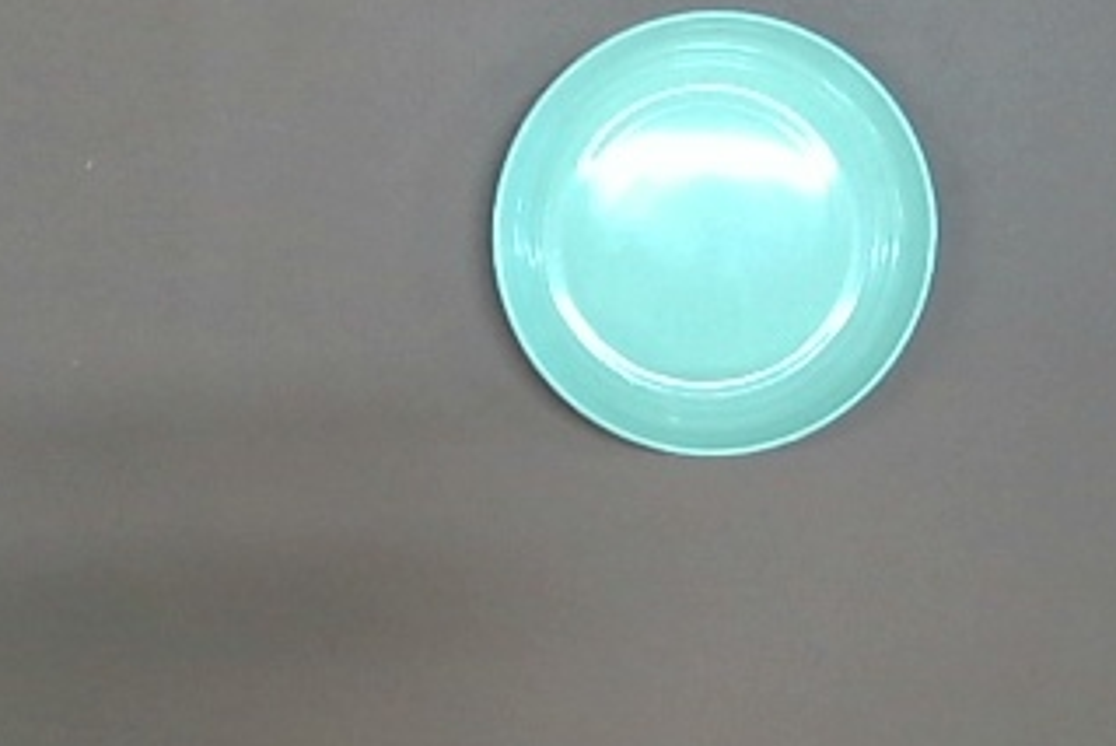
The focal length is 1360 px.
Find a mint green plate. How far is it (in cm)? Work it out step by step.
Location: (715, 204)
Endpoints: (715, 12), (715, 453)
Size in pixels = 453 - 12 = 441 px
Real size ≈ 19.8 cm
Depth = focal length * real size / size in pixels = 1360 * 19.8 / 441 = 61.1 cm
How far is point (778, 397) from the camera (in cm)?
62.1
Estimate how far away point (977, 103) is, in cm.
62.0
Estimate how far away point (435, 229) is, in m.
0.628
